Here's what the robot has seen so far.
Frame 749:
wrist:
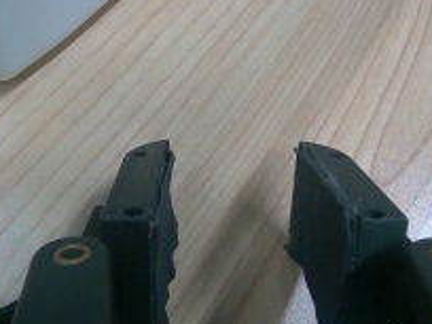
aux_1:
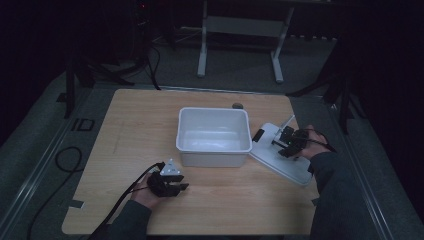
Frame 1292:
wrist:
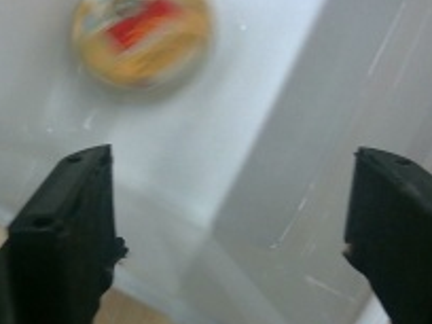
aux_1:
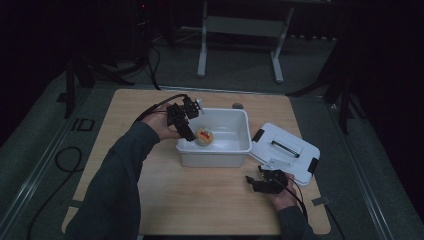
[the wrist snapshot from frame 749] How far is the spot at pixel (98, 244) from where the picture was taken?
About 71 millimeters.
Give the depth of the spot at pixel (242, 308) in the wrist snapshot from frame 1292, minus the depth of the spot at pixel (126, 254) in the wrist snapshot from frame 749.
78 millimeters.
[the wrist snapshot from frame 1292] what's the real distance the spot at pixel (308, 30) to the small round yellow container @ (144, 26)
About 89 millimeters.
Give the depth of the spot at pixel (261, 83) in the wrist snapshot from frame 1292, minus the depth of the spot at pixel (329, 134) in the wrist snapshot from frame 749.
130 millimeters.
